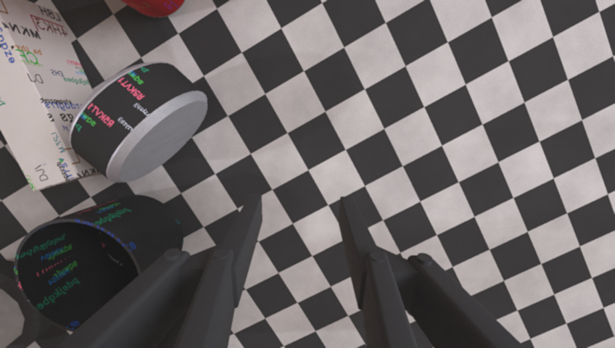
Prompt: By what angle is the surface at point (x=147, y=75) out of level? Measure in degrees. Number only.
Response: 52

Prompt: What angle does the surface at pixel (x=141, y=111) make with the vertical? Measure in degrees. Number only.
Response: 61

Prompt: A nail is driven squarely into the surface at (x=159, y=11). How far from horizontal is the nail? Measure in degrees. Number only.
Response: 0

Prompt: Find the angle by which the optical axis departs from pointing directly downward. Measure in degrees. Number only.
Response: 12

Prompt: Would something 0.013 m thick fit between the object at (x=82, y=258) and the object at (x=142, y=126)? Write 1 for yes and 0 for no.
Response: 1

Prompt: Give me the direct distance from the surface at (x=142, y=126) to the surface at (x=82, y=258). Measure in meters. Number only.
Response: 0.162

